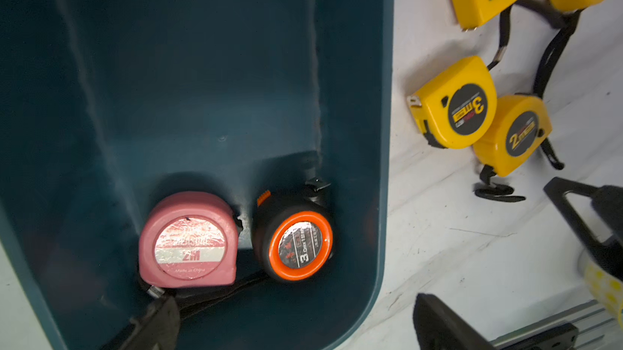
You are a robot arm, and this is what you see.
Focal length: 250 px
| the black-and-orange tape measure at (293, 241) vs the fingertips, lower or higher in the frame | higher |
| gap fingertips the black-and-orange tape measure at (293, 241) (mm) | 58 |
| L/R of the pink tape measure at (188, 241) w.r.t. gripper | left |
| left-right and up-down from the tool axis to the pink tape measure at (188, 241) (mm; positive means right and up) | -59, -21 |
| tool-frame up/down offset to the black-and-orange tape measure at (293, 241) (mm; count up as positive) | -21 |
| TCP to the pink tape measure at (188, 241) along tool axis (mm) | 54 |
